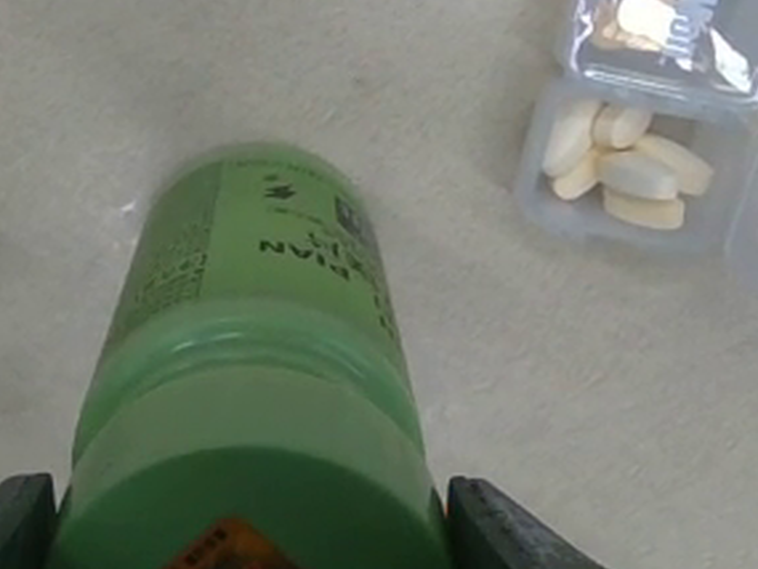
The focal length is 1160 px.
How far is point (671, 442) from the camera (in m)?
0.26
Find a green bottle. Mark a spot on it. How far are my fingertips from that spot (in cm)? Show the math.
Where the fingertips would meet: pixel (254, 478), depth ≈ 14.6 cm
Green bottle: pixel (256, 339), depth ≈ 15.0 cm
Ahead = object depth − fingertip depth = 15.0 − 14.6 = 0.4 cm
Right of the fingertips ≈ 0.0 cm
Down from the fingertips ≈ -1.7 cm
Distance = √(ahead² + right² + down²) = √(0.4² + 0.0² + (-1.7)²) = 1.7 cm
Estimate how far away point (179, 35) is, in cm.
23.2
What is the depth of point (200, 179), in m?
0.23
